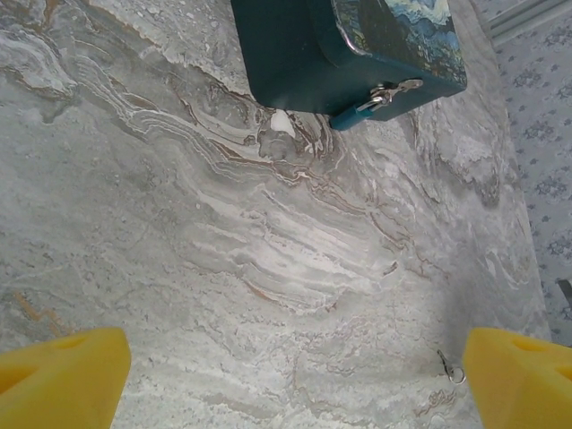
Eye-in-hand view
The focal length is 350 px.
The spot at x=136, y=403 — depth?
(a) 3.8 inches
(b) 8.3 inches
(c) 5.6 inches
(c)
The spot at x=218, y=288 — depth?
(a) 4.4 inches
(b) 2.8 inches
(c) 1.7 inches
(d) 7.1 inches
(d)
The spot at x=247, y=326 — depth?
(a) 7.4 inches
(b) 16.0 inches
(a)
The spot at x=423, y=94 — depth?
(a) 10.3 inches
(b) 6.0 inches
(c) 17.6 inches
(a)
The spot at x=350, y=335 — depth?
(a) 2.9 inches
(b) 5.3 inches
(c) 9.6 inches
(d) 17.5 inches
(c)
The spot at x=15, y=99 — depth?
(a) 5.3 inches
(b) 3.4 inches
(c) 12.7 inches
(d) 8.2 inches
(a)
